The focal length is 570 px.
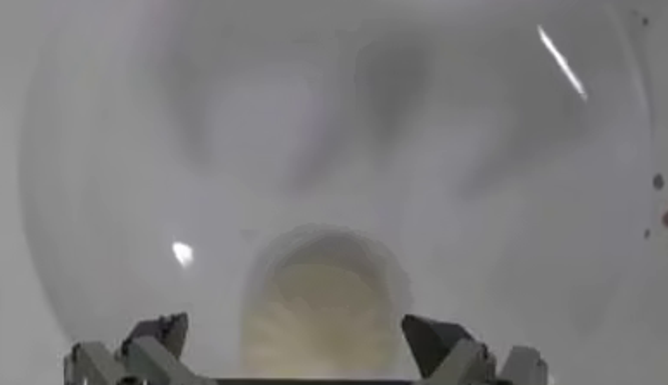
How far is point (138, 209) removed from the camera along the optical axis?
294 millimetres

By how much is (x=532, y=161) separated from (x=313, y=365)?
0.16 metres

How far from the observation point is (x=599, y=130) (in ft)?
0.99

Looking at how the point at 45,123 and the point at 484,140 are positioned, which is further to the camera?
the point at 484,140

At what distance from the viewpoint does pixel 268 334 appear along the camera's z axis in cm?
30.6

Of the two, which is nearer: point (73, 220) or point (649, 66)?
point (73, 220)

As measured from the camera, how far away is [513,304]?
0.32m

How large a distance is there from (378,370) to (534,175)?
13.2cm

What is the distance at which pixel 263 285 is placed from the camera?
0.30 meters

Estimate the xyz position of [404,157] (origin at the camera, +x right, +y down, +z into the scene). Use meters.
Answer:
(0.037, -0.018, 0.307)

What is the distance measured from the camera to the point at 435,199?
311mm

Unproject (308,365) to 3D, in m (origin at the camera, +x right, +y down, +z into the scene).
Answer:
(-0.015, 0.093, 0.305)

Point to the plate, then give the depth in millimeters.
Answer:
[232, 80], 293 millimeters

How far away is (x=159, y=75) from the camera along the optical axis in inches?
11.25

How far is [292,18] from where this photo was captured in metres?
0.29

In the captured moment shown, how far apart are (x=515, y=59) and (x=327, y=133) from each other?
104 millimetres

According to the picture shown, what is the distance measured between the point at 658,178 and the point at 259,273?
0.727ft
